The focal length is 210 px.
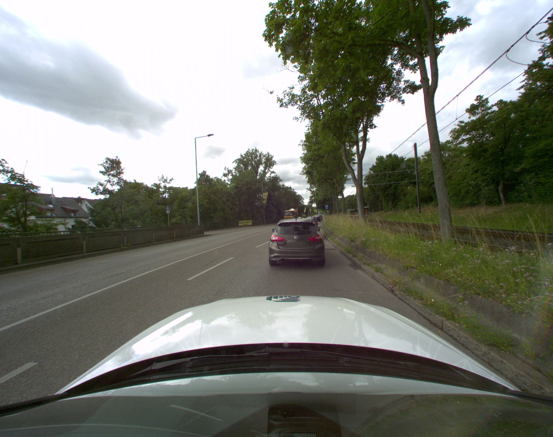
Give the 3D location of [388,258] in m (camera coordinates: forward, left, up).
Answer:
(5.34, -2.79, -1.04)

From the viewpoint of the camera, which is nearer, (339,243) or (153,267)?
(153,267)

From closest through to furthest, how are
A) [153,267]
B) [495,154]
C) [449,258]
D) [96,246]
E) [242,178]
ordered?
[449,258]
[153,267]
[96,246]
[495,154]
[242,178]

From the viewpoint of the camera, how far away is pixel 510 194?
59.1ft

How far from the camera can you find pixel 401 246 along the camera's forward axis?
4.85m

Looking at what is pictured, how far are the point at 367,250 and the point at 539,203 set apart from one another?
18402mm

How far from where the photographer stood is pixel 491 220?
16.4m

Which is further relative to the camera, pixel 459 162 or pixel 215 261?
pixel 459 162

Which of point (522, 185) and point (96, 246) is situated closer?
point (96, 246)

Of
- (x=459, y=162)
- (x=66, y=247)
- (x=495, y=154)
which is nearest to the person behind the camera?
(x=66, y=247)

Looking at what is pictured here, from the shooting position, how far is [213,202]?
114ft

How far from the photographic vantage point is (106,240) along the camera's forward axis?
10211 millimetres

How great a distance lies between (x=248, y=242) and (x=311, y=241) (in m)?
7.94

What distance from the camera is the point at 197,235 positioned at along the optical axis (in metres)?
18.3

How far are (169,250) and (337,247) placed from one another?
27.7 ft

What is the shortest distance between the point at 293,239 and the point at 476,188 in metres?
24.3

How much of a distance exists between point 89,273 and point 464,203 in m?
31.0

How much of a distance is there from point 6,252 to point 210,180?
3375 centimetres

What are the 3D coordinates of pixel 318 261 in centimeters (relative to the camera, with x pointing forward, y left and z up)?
(659, -121, -138)

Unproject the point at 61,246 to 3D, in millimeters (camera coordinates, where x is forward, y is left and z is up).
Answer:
(8262, 8755, -1133)

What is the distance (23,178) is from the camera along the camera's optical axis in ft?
43.5

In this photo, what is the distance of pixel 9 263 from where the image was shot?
22.1 ft

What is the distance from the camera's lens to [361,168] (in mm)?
13190
